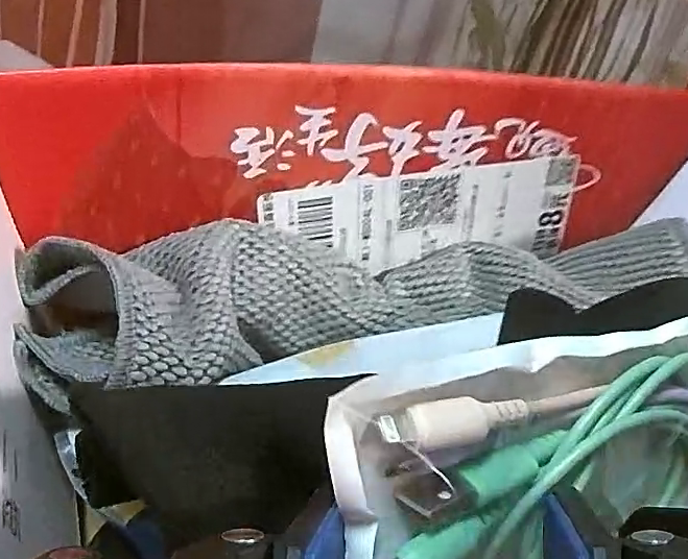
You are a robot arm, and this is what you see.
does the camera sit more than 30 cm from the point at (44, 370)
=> no
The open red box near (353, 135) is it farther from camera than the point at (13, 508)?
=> yes
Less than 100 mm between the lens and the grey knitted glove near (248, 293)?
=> no
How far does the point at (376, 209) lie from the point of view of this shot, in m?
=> Around 0.280 m.
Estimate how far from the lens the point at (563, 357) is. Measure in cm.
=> It's 15.0 cm away.
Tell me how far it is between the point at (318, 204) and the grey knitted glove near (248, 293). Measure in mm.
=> Looks like 54 mm.
